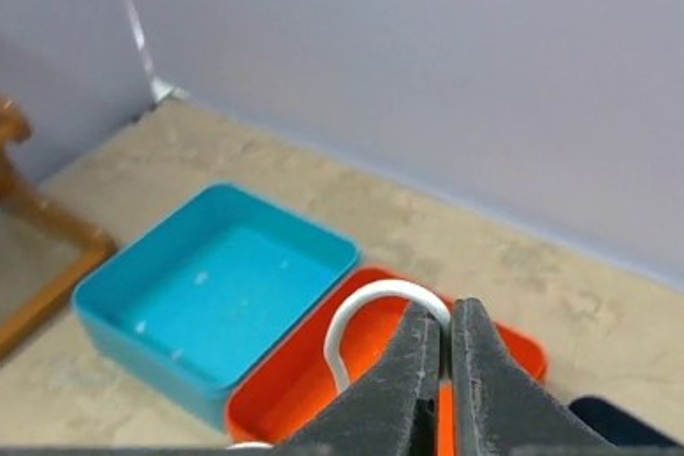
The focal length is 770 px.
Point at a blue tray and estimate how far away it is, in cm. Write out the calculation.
Location: (199, 296)
Edges: (136, 372), (275, 205)
Size in pixels = sqrt((275 - 136)^2 + (372 - 205)^2) = 217 px
Actual size: about 20.0 cm
Distance = focal length * actual size / size in pixels = 770 * 20.0 / 217 = 71.0 cm
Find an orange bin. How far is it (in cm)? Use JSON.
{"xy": [287, 389], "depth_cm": 62.1}
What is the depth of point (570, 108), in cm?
64.7
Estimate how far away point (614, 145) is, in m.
0.646
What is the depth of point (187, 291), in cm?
70.5
